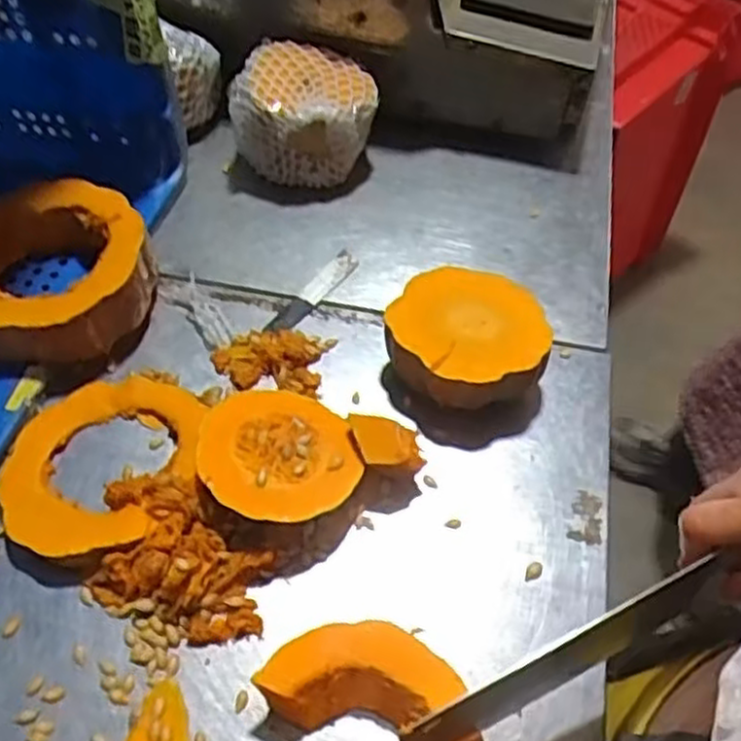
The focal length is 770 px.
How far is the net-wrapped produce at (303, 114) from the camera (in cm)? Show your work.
Opposite edges: (227, 108), (377, 108)
True size ≈ 14.1 cm
Size in the image = 377 − 227 = 150 px
Depth = focal length × true size ÷ size in the image = 770 × 14.1 ÷ 150 = 72.4 cm
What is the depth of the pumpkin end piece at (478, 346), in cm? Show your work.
Opposite edges: (384, 337), (552, 337)
True size ≈ 12.7 cm
Size in the image = 552 − 384 = 168 px
Depth = focal length × true size ÷ size in the image = 770 × 12.7 ÷ 168 = 58.2 cm
